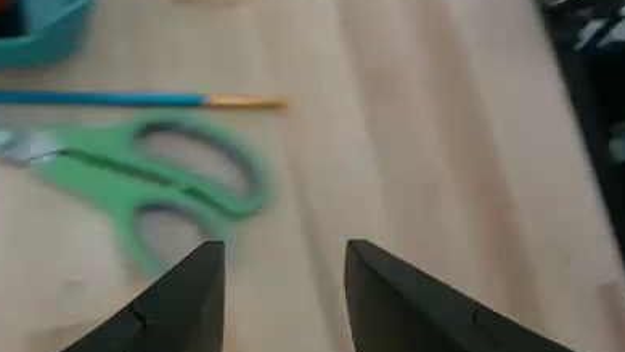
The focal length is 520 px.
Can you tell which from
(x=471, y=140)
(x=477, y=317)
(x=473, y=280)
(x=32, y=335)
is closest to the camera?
(x=477, y=317)

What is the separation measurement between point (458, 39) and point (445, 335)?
273 millimetres

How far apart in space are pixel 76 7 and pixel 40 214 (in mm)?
89

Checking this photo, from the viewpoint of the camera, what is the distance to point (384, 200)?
0.893 ft

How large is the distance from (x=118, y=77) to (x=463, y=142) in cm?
18.7

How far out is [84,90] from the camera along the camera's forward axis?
8.82 inches

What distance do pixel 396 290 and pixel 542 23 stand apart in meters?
0.311

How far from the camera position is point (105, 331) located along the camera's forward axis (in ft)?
0.209

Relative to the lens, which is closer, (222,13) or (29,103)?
(29,103)

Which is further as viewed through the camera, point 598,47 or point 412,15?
point 598,47

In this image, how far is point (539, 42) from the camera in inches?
13.35

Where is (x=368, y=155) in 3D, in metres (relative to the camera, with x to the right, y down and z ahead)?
(0.028, -0.011, 0.274)

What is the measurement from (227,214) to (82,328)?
0.078 meters

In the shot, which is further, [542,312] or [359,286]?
[542,312]

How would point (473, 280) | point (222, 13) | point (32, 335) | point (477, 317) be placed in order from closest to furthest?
1. point (477, 317)
2. point (32, 335)
3. point (222, 13)
4. point (473, 280)

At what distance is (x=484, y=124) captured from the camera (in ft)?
1.010

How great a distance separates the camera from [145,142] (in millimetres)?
229

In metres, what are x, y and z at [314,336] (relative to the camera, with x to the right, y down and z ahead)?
(0.000, 0.074, 0.242)

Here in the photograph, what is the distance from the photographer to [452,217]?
28.5 centimetres

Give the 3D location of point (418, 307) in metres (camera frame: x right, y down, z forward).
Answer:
(0.015, 0.019, 0.077)

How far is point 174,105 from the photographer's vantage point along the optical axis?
0.239 metres

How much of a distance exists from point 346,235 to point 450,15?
150mm

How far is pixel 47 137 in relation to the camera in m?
0.208
